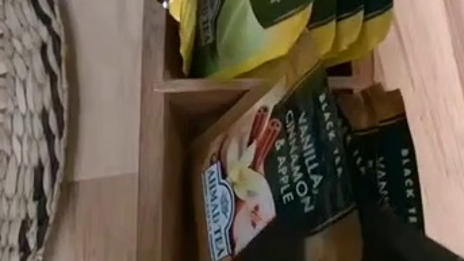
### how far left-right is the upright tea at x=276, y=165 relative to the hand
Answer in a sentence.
My estimate is 0.6 inches to the left.

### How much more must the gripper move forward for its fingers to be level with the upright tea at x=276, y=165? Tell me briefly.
About 0.9 inches along the axis.

